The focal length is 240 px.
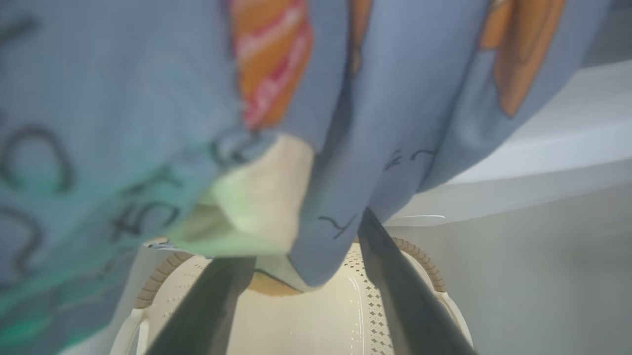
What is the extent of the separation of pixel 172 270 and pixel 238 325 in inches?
6.77

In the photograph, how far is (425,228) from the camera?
1.519 ft

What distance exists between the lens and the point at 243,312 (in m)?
0.336

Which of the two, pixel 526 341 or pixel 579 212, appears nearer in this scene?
pixel 526 341

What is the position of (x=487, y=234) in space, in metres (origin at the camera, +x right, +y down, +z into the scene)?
(0.364, 0.096, 0.508)

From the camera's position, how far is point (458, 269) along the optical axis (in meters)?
0.459

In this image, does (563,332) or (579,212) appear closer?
(563,332)

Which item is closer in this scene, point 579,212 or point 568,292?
point 568,292

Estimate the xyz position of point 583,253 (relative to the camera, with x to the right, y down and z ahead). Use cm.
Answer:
(69.3, 16.4, 59.1)

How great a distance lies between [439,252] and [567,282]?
38.3 centimetres

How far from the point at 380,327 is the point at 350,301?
59 mm

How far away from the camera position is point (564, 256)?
1.853 feet

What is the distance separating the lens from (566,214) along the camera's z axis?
61.8 cm

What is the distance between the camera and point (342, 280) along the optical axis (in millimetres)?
381

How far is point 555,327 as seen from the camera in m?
0.490

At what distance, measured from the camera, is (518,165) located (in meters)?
0.155

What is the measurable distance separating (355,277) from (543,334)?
0.455 metres

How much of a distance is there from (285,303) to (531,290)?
530 mm

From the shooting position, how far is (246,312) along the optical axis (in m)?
0.337

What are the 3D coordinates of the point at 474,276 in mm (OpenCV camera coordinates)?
(309, 171, 466)

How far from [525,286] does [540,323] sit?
0.262 ft
